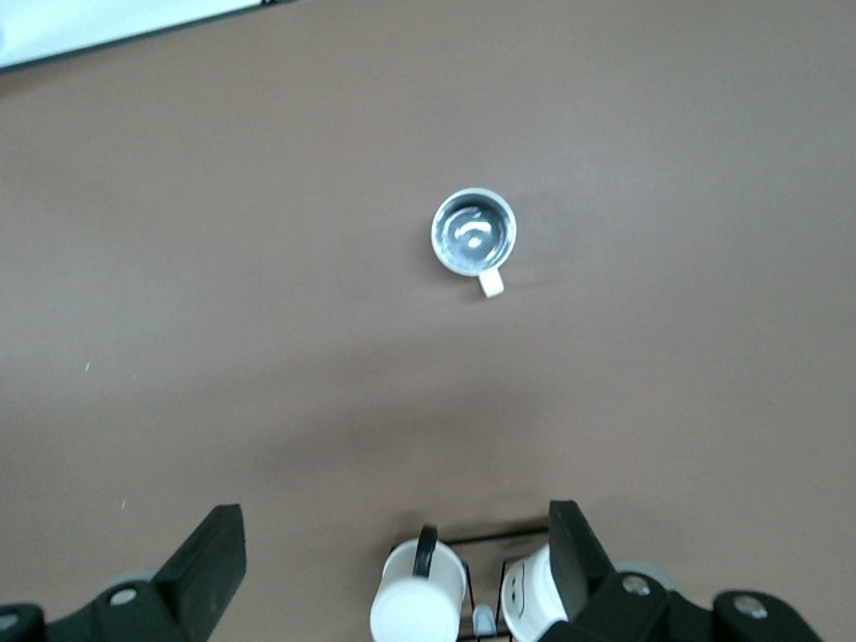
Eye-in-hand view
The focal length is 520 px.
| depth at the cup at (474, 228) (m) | 0.558 |
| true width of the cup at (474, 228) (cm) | 8.4 |
